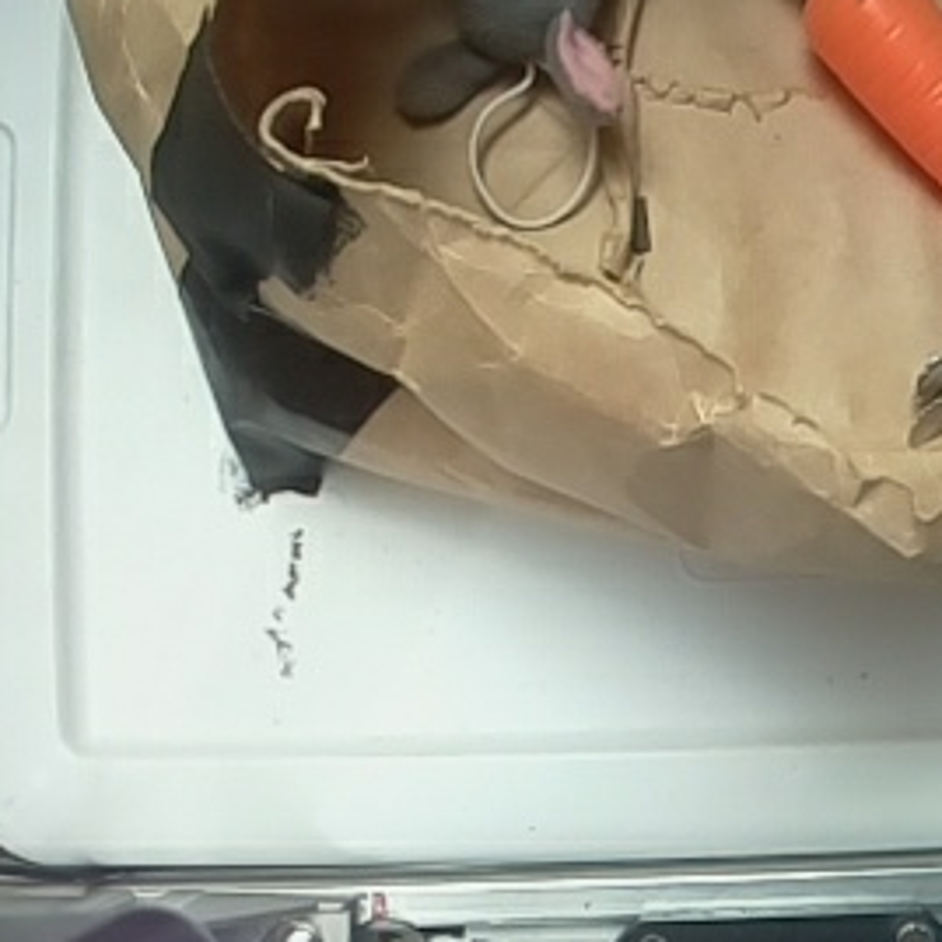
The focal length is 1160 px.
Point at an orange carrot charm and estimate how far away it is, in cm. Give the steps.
Pixel: (877, 26)
Edge pixels: (842, 81), (935, 6)
Size in the image = √((935 - 842)² + (81 - 6)²) = 119 px
Actual size ≈ 2.7 cm
Distance = focal length × actual size / size in the image = 1160 × 2.7 / 119 = 26.3 cm
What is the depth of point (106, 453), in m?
0.289
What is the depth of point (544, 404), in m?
0.177
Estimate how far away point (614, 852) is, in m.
0.281
